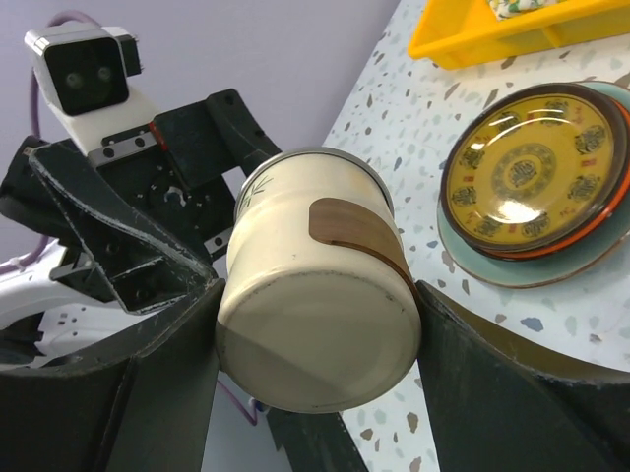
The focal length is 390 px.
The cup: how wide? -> Probably around 5.5 cm.
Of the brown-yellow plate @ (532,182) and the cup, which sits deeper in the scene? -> the brown-yellow plate
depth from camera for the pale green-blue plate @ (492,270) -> Around 35.0 cm.
